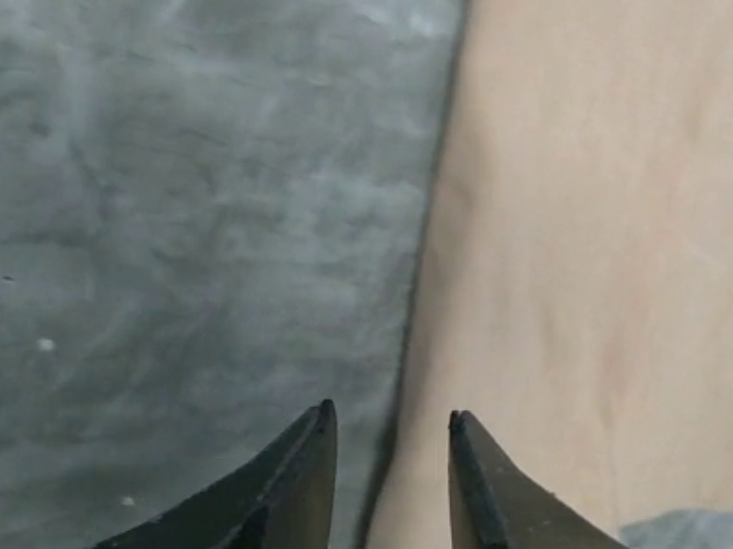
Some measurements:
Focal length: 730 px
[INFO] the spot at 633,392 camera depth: 27 centimetres
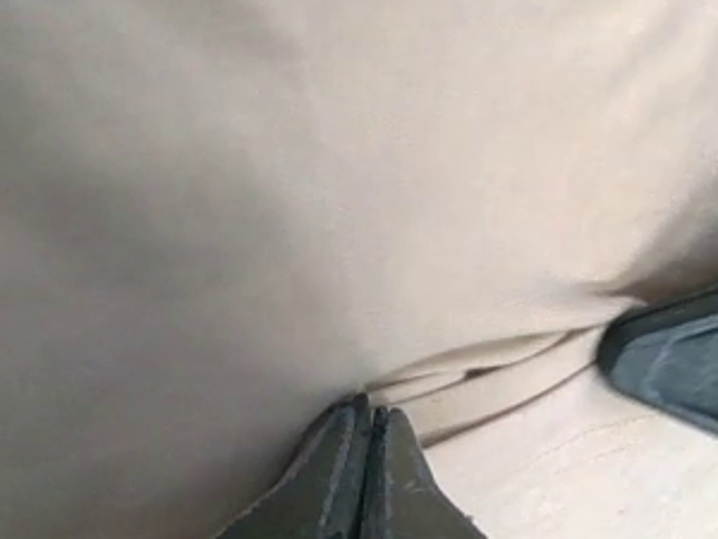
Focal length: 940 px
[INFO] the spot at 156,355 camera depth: 13 centimetres
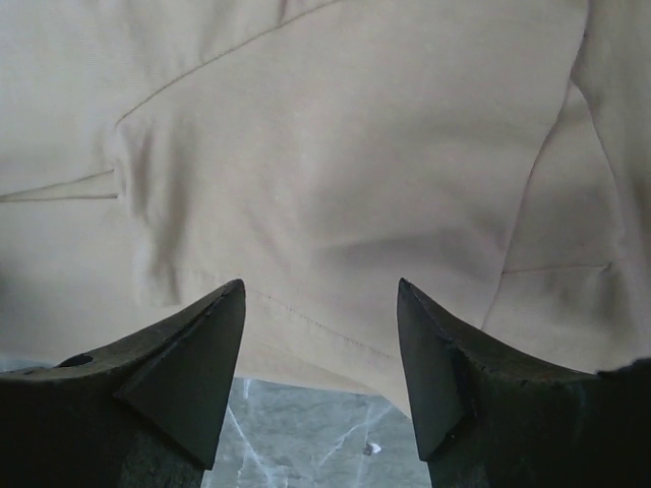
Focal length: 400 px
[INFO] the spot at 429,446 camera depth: 10 centimetres
